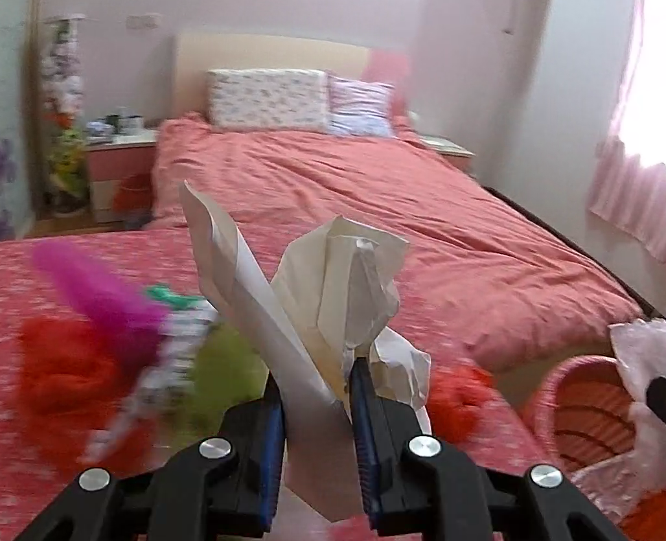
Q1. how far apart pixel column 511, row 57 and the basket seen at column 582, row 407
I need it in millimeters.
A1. 3133 mm

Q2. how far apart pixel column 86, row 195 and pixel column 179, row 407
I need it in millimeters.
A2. 2295 mm

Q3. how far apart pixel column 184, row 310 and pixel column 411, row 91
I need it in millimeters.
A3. 2720 mm

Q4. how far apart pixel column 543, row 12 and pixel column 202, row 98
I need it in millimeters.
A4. 2690 mm

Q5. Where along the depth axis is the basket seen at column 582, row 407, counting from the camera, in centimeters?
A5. 43.1 cm

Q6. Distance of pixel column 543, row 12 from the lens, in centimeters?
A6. 238.1 cm

